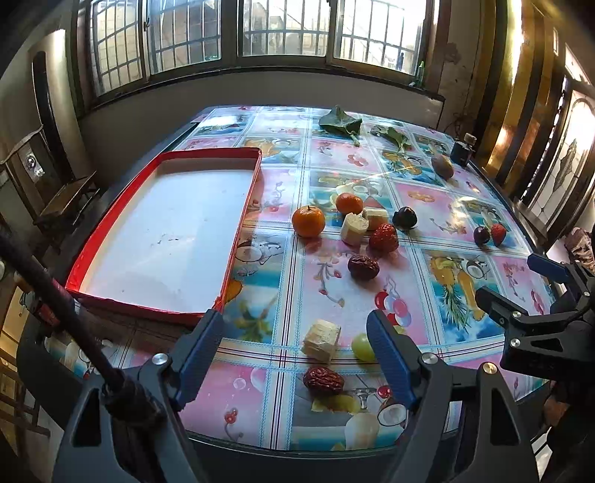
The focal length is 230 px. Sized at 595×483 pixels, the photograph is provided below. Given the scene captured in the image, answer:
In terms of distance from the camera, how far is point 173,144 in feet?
1.43

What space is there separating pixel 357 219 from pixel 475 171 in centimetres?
49.9

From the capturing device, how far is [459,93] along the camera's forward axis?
0.93 m

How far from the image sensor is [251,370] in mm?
157

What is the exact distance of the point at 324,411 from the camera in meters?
0.14

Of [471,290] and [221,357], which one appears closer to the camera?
[221,357]

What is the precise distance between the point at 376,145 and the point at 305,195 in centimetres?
28.0

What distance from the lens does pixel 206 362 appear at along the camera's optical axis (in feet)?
0.28

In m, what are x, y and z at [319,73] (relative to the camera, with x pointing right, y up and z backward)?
(0.138, 1.004, -1.002)

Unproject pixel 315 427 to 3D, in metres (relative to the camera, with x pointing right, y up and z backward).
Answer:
(0.015, -0.126, -0.128)

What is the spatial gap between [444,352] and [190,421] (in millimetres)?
222

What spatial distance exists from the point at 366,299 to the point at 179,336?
0.17 meters

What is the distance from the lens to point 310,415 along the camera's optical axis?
0.13 m

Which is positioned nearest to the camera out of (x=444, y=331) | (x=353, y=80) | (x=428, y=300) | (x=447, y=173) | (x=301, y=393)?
(x=301, y=393)

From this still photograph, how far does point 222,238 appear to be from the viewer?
245 mm

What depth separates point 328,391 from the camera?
13.4 cm

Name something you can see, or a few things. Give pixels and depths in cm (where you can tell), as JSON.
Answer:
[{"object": "red date", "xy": [322, 381], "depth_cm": 13.7}, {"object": "tangerine", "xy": [308, 222], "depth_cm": 23.8}, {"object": "strawberry", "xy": [384, 238], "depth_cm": 23.0}, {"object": "green grape", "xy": [363, 346], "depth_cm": 15.7}, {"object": "banana chunk", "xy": [322, 340], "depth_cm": 15.0}, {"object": "red-rimmed tray", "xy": [238, 223]}]

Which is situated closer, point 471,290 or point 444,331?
point 444,331
